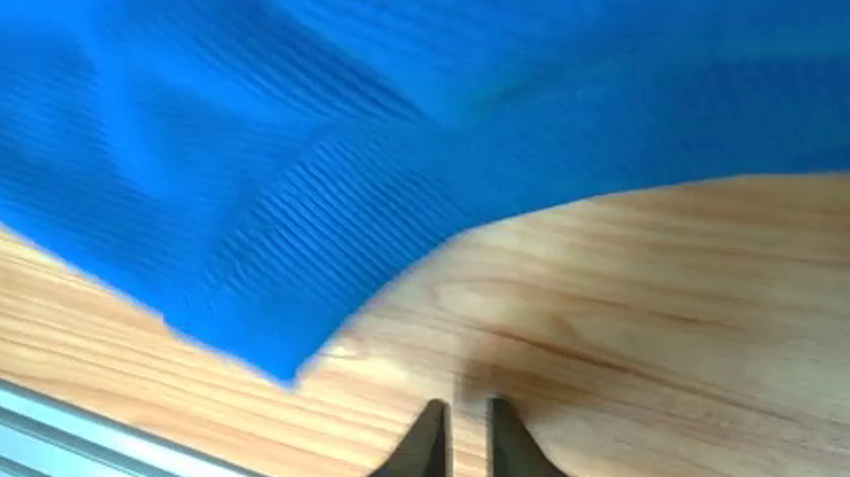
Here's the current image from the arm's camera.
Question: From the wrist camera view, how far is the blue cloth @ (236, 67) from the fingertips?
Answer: 74 mm

